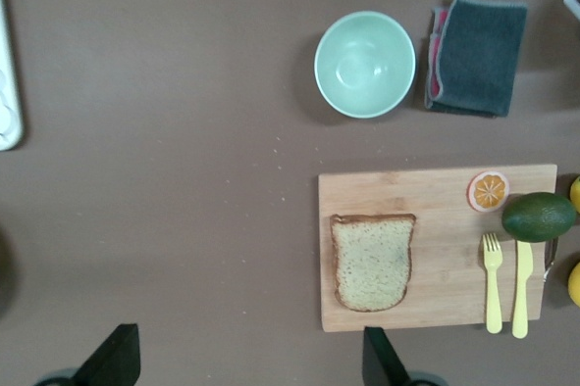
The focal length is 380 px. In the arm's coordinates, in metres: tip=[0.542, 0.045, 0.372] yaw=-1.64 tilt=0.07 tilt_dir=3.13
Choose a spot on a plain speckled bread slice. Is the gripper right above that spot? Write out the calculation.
Plain speckled bread slice: pixel (370, 244)
Where the gripper would land: (268, 189)
Error right in the picture ≈ 0.140 m
Error up in the picture ≈ -0.074 m
Picture right, in the arm's axes = (cos(yaw), sin(yaw)) = (cos(-1.64), sin(-1.64)) = (-0.069, -0.998)
Picture up, in the arm's axes = (-sin(yaw), cos(yaw)) = (0.998, -0.069)
Move = error right × picture right + error up × picture up = 0.140 × (-0.069, -0.998) + (-0.074) × (0.998, -0.069) = (-0.084, -0.135) m
New position = tip + move = (0.542, 0.045) + (-0.084, -0.135) = (0.458, -0.090) m
Length of the move = √((-0.084)² + (-0.135)²) = 0.159 m
Lined up (within 0.02 m)? 0.159 ≥ 0.02, so no
